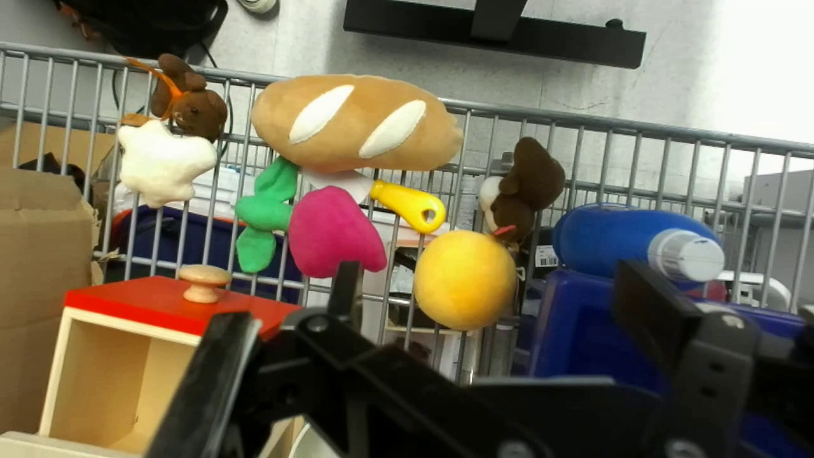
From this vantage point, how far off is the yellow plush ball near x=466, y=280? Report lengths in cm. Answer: 28.6 cm
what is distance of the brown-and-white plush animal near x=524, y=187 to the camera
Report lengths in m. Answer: 0.298 m
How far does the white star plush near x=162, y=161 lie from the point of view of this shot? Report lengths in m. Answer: 0.324 m
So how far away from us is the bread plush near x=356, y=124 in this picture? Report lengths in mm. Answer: 287 mm
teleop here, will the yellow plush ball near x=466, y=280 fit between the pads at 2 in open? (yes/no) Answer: no
